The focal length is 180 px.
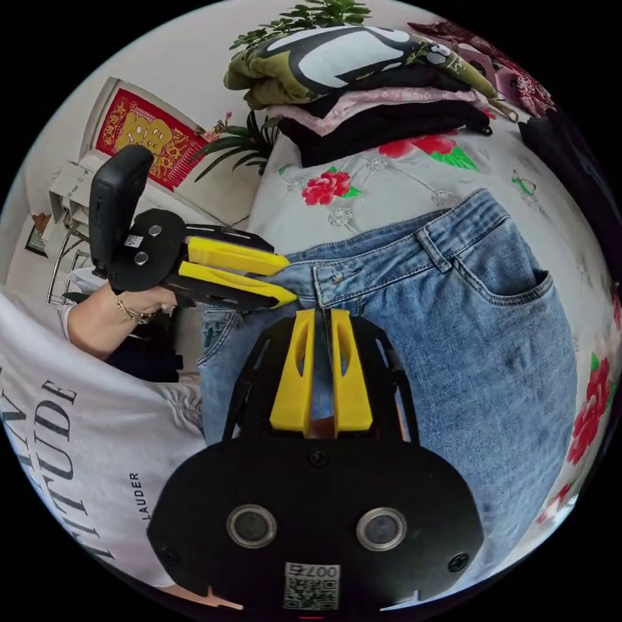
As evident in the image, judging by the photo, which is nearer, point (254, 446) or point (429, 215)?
point (254, 446)

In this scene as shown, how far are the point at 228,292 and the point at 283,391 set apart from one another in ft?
0.34

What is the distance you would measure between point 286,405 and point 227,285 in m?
0.11

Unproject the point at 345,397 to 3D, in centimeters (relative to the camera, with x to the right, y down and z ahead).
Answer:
(1.3, 3.2, 6.7)

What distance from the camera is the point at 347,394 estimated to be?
0.07m

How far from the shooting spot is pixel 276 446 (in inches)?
1.84

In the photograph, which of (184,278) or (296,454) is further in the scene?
(184,278)

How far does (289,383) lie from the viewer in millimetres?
74

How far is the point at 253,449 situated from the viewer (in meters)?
0.05

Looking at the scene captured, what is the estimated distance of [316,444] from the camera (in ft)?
0.16

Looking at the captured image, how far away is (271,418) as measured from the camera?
0.199 ft

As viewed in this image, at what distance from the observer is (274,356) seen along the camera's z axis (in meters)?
0.09

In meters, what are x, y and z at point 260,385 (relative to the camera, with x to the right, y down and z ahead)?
(-0.023, 0.029, 0.073)

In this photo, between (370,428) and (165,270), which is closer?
(370,428)

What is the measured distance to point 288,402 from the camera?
67 millimetres

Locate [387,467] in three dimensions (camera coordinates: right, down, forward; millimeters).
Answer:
(22, 44, 40)

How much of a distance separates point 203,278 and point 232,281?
0.96 inches

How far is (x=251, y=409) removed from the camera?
63mm

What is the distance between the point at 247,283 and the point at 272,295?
0.02m

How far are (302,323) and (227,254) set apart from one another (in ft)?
0.34
